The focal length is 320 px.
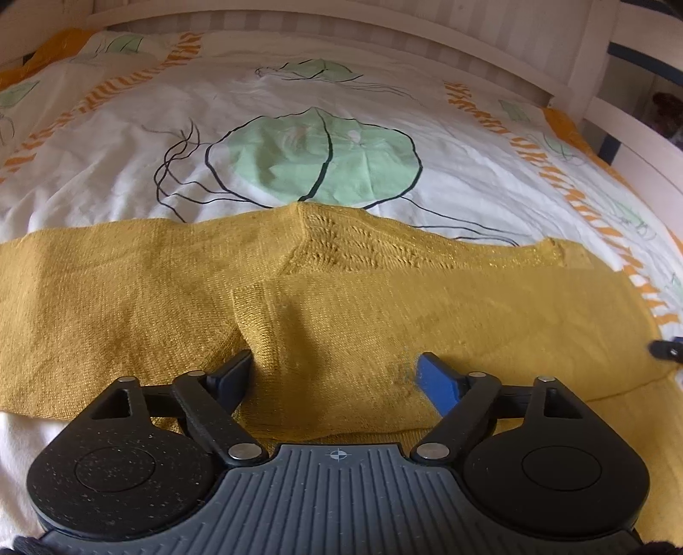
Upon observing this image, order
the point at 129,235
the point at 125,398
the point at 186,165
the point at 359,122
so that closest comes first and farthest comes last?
the point at 125,398 < the point at 129,235 < the point at 186,165 < the point at 359,122

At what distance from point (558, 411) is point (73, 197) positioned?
32.7 cm

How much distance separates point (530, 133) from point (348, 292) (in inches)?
31.00

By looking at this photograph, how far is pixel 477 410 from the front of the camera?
0.250ft

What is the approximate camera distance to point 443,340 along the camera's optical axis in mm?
156

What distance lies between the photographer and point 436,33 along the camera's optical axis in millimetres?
767

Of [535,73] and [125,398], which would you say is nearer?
[125,398]

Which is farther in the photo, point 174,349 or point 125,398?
point 174,349

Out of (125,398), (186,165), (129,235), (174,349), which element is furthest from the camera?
(186,165)

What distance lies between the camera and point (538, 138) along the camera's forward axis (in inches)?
24.69

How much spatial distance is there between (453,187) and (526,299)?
152 mm

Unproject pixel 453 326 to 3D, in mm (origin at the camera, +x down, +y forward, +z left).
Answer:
(22, 163, -63)

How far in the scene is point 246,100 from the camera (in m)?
0.430

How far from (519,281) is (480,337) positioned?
2.85 inches

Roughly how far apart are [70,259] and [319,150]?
266mm

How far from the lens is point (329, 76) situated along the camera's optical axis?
623mm

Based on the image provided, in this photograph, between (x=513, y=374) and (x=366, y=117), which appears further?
(x=366, y=117)

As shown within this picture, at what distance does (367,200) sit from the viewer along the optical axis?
0.263m

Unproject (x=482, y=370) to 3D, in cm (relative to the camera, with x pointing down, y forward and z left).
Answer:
(4.3, 14.6, -7.4)

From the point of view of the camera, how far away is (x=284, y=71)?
619 millimetres

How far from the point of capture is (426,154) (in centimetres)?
35.1

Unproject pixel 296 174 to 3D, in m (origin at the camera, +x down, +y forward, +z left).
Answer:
(-0.103, 0.281, 0.037)

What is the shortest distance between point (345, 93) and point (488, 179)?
1.130 ft
